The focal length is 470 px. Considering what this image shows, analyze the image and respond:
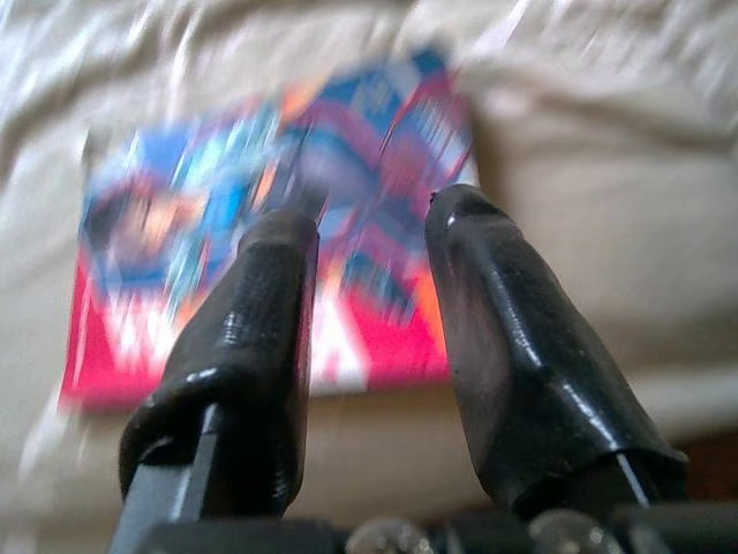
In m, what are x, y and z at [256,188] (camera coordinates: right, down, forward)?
(-0.054, -0.042, 0.227)

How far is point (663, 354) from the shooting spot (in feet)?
0.57

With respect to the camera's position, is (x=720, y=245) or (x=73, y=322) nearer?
(x=720, y=245)

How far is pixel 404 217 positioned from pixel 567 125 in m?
0.08

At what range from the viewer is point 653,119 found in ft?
0.61

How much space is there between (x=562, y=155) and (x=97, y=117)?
0.27 meters

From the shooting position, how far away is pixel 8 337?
0.820 feet

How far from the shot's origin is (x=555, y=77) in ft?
0.66

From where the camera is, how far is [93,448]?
218mm

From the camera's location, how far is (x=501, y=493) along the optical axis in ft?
0.22

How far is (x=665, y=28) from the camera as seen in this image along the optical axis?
7.34 inches

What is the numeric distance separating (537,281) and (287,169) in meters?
0.18

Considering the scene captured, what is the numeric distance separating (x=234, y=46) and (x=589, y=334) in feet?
0.91

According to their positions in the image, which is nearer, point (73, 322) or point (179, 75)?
point (73, 322)

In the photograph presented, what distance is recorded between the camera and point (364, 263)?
7.82 inches

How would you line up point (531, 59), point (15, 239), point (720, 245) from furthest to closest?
point (15, 239) → point (531, 59) → point (720, 245)

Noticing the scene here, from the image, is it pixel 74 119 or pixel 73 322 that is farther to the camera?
pixel 74 119

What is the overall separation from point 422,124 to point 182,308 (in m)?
0.14

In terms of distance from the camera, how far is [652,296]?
0.17 m

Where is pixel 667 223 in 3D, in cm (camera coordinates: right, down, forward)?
(11.7, -1.9, 17.6)

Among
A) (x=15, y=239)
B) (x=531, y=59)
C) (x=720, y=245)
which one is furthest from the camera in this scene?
(x=15, y=239)

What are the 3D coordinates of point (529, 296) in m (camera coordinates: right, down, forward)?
(0.022, 0.003, 0.061)

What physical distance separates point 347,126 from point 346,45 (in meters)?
0.06
